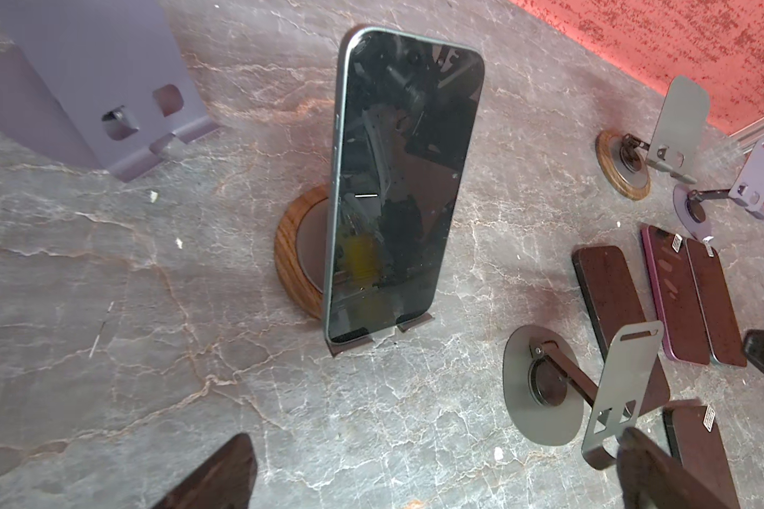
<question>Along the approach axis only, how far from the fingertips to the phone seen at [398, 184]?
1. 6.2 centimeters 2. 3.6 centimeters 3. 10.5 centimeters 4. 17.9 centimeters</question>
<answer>3</answer>
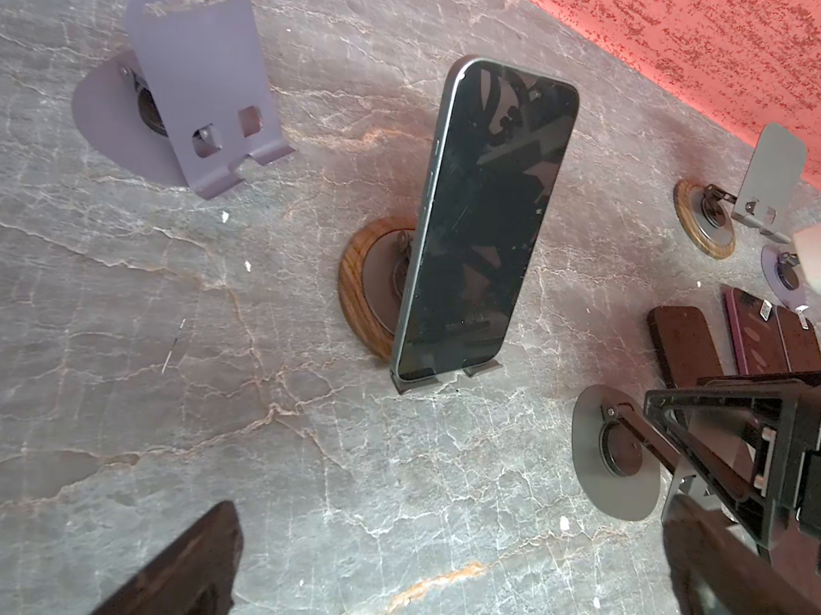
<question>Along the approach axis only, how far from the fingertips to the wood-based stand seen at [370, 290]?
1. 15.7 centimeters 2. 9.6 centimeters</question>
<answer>1</answer>
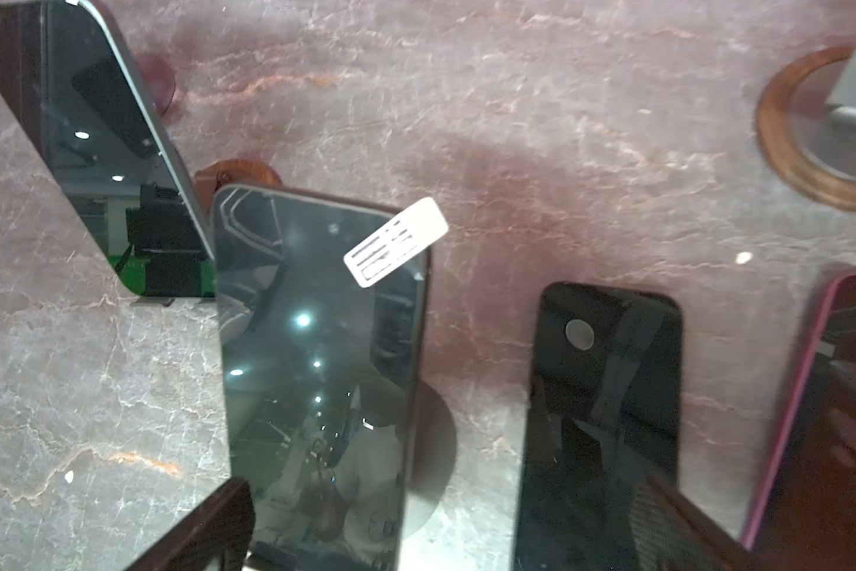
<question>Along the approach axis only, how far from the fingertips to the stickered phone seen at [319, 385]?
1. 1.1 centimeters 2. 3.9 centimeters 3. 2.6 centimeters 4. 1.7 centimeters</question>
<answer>2</answer>
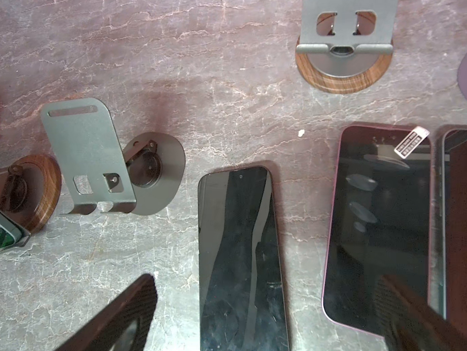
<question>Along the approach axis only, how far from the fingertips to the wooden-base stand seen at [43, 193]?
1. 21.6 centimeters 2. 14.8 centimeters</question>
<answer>2</answer>
